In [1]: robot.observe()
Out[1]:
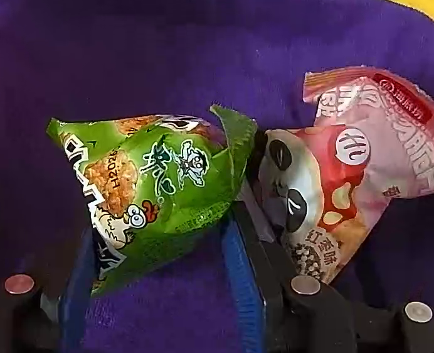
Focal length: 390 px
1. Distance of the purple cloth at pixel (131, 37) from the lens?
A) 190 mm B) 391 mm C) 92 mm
A
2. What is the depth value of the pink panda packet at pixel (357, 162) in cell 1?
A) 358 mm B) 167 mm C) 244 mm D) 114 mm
D
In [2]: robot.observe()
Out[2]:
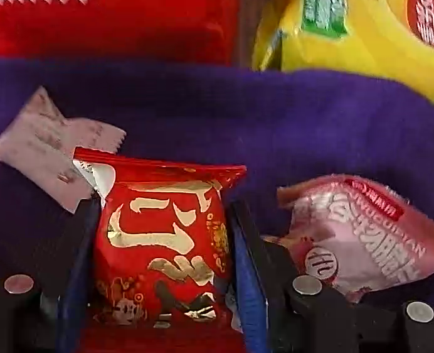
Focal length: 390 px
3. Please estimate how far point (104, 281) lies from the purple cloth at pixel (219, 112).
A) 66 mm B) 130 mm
B
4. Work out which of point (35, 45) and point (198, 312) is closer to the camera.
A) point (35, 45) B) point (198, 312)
B
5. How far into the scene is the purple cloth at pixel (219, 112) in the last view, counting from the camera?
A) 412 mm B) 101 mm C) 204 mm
C
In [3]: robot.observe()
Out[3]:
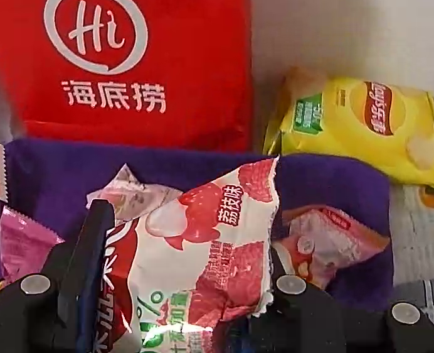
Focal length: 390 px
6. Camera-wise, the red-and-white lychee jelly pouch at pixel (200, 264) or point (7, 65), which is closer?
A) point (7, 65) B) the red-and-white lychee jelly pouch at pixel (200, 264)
B
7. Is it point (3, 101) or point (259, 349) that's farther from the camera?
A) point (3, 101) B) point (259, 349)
A
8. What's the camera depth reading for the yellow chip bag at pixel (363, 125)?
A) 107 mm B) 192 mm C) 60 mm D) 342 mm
D
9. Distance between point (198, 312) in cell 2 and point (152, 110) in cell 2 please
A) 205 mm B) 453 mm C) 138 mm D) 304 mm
C
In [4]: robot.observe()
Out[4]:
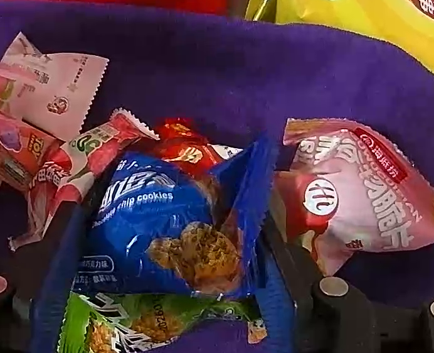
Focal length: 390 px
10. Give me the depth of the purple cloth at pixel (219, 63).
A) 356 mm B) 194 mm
B
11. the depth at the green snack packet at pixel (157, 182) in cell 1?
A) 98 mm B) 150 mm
A
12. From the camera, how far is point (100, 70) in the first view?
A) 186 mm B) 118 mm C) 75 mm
A
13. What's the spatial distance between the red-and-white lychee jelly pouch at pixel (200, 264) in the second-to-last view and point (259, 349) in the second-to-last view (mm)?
23 mm
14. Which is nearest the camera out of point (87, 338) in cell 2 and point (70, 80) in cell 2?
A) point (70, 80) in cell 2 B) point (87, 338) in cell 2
B
